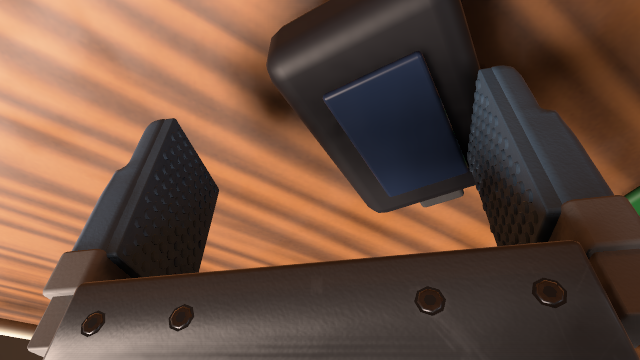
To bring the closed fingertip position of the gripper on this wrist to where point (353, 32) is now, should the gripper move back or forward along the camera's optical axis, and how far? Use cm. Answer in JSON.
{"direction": "back", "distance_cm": 2.6}

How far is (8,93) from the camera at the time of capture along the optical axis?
0.152 m

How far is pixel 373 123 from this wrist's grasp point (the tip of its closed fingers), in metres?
0.017

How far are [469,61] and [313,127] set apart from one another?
0.053m

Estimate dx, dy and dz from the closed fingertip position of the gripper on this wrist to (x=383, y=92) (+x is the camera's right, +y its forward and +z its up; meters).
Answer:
(0.016, -0.016, 0.012)

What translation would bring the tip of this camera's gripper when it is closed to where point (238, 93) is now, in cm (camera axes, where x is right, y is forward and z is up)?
(-3.5, 1.9, 2.0)

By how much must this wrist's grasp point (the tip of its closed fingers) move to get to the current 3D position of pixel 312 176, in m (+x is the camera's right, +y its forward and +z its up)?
(-0.006, 0.055, -0.013)

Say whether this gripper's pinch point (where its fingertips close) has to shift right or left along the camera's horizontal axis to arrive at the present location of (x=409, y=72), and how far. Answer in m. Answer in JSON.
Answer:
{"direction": "right", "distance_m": 0.023}

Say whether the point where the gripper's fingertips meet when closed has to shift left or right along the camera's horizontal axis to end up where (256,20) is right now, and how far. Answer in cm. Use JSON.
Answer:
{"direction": "left", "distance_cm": 2.4}

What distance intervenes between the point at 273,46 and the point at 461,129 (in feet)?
0.223

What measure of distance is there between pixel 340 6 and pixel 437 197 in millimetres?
98

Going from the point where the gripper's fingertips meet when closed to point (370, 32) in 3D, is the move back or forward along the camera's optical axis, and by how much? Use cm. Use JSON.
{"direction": "back", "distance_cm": 2.7}

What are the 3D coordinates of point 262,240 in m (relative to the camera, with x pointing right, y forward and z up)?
(-0.035, 0.230, -0.037)

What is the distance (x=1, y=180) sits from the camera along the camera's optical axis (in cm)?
19.2

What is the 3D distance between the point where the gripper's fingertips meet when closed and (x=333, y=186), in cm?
6.3

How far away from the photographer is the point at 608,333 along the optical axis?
5.3cm

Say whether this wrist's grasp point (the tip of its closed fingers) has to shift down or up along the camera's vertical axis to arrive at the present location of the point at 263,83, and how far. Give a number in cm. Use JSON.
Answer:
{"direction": "up", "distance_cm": 2.3}

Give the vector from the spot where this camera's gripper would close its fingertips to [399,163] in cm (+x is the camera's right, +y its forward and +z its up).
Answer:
(2.6, 0.6, -0.8)

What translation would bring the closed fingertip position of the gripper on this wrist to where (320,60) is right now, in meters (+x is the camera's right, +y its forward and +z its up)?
(-0.003, -0.021, 0.021)

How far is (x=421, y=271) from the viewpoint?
0.210 ft
